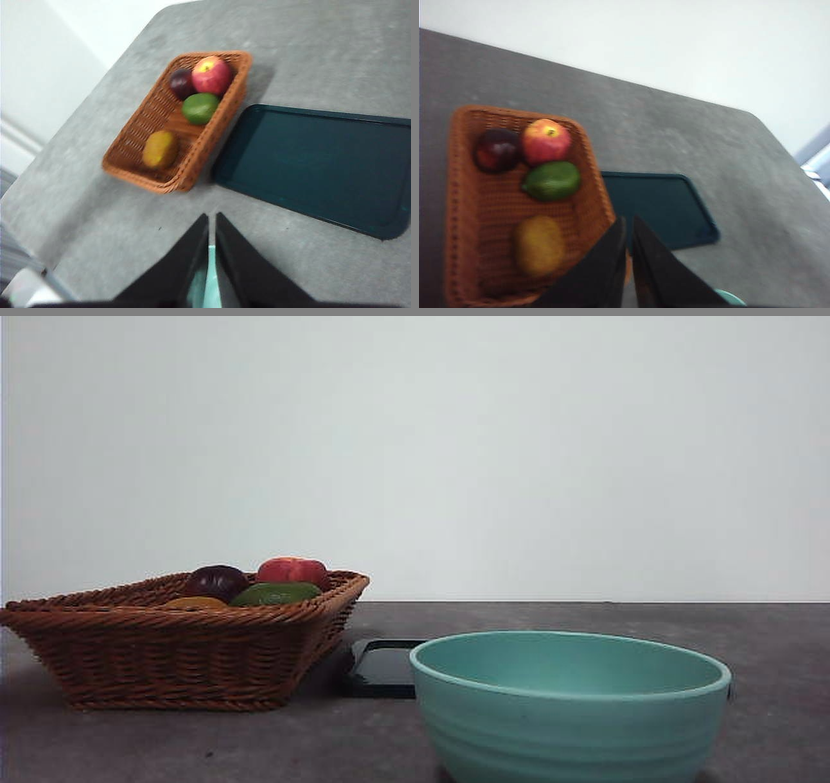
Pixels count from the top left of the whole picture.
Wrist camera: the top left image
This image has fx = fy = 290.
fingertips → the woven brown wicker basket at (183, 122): 44.6 centimeters
